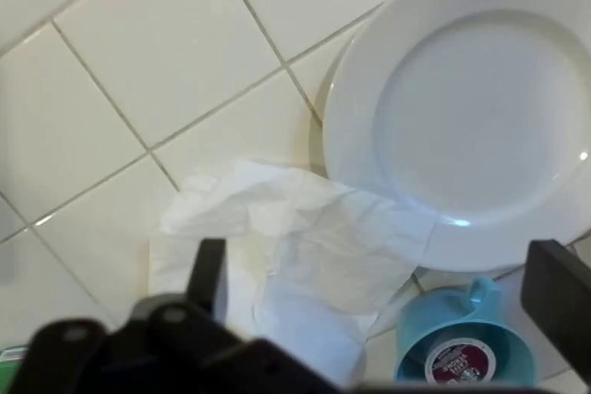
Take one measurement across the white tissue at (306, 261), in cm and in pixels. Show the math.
Real span: about 18.1 cm
Opposite edges: (175, 199), (388, 301)
Span in the image = sqrt((388 - 175)^2 + (301 - 199)^2) = 236 px
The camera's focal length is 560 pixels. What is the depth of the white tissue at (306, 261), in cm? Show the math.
Depth = focal length * real span / span in the image = 560 * 18.1 / 236 = 42.9 cm
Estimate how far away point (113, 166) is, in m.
0.393
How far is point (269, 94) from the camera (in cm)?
37.1
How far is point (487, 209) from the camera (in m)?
0.394
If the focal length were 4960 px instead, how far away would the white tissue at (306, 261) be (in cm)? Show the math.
Depth = focal length * real span / span in the image = 4960 * 18.1 / 236 = 380.4 cm
